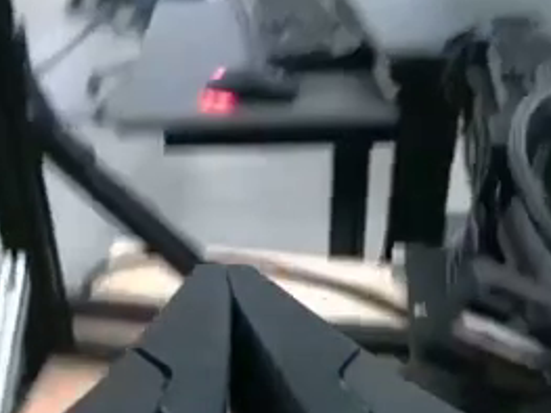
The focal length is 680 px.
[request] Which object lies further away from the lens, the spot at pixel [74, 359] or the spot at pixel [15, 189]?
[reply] the spot at pixel [74, 359]
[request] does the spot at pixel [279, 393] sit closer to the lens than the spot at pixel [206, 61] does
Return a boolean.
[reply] true
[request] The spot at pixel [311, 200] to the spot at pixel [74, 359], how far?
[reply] 191.2 centimeters
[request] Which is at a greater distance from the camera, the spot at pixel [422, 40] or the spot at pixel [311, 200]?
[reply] the spot at pixel [311, 200]
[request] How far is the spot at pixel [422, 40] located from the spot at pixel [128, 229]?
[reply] 53.1 centimeters
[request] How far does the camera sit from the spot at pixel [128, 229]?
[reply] 49.9 centimeters
